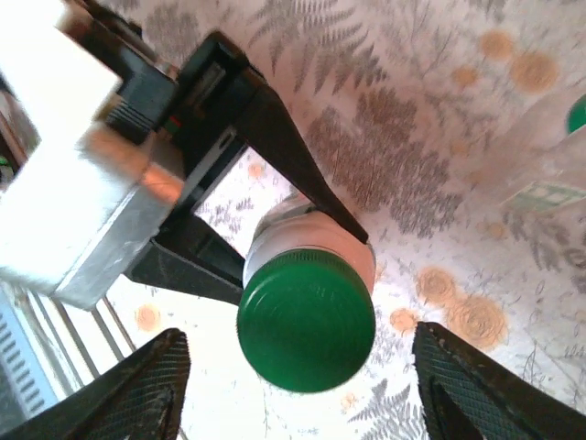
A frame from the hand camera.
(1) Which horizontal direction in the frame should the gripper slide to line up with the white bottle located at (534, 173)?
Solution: right
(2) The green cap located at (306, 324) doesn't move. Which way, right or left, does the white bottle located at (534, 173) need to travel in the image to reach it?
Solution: left
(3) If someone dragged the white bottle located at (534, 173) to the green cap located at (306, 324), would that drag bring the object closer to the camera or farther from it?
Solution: closer
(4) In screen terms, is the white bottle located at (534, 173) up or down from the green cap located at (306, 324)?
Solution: up
